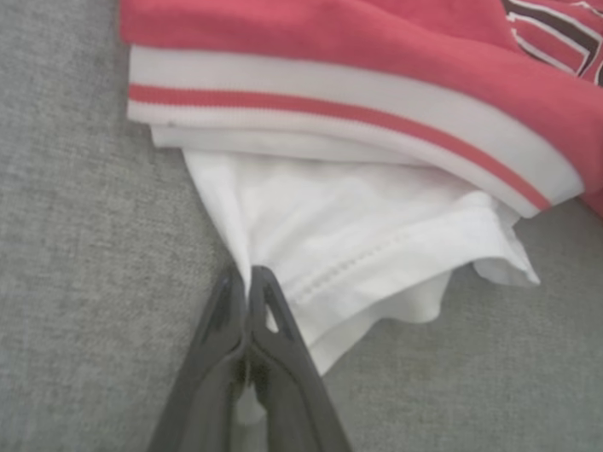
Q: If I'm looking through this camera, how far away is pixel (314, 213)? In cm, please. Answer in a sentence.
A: From the viewpoint of this photo, pixel (314, 213) is 10.8 centimeters away.
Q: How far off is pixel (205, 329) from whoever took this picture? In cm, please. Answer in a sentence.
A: Relative to the camera, pixel (205, 329) sits at a depth of 7.8 centimeters.
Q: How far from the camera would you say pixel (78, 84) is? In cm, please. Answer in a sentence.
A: Measured from the camera, pixel (78, 84) is 9.1 centimeters away.
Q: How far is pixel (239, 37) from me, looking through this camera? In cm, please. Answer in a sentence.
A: The range from the camera to pixel (239, 37) is 9.3 centimeters.
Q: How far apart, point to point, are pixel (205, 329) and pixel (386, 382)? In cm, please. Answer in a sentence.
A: A string stretched from pixel (205, 329) to pixel (386, 382) would measure 6.0 centimeters.
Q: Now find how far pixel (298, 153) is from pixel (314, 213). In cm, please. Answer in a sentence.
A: In the real scene, pixel (314, 213) and pixel (298, 153) are separated by 1.6 centimeters, point to point.
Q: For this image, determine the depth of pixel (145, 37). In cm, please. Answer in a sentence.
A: The distance from the camera to pixel (145, 37) is 8.8 centimeters.
